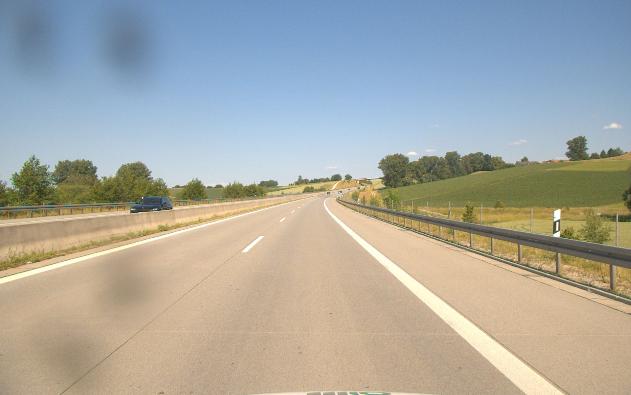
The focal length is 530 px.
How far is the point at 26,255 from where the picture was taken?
1191 centimetres

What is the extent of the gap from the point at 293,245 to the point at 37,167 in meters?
39.3

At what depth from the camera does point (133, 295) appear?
8.16 meters

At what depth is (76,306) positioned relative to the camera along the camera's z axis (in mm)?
7400

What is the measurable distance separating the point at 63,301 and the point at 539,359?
6383mm

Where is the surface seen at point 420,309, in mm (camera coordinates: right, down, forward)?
(1392, 1526, 7381)

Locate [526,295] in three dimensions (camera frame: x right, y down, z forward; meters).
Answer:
(3.33, 1.56, 8.59)

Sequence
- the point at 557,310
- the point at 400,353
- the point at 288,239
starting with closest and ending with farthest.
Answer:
1. the point at 400,353
2. the point at 557,310
3. the point at 288,239

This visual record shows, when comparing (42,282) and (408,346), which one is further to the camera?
(42,282)

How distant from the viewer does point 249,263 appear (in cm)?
1211

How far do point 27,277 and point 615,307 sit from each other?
989 cm

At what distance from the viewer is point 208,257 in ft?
43.1

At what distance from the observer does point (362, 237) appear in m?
20.3

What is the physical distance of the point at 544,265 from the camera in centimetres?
1199

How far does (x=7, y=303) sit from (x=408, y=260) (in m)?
8.68

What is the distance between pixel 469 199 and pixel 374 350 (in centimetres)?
3649

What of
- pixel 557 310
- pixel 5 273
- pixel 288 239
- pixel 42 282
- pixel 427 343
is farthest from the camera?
pixel 288 239

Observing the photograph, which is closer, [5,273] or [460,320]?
[460,320]

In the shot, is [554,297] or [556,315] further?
[554,297]

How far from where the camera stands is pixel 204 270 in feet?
36.1

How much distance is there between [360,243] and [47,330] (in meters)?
12.8

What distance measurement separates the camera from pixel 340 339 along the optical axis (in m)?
5.78

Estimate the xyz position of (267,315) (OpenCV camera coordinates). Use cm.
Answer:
(-69, 148, 684)
